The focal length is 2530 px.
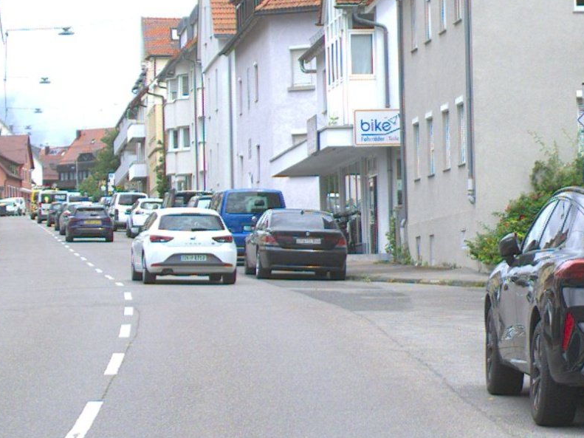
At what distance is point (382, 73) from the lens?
65980 millimetres

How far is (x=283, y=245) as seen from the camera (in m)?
52.6

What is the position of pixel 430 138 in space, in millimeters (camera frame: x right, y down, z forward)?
(3247, -1870, 59332)

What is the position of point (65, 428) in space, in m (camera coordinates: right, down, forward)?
(-1.48, 1.36, 16.58)

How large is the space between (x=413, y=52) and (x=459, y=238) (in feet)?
37.5

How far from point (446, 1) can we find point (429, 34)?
2547 millimetres

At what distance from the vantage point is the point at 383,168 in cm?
6907

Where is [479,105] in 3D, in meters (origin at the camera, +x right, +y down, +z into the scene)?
(3.93, -2.37, 52.99)

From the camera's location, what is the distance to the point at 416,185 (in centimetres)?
6560

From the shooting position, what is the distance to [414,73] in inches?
2587

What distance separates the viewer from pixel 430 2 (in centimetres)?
5920

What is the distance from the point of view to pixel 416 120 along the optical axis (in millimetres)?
64842

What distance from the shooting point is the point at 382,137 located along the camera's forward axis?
64760 mm

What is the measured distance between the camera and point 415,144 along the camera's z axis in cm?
6485
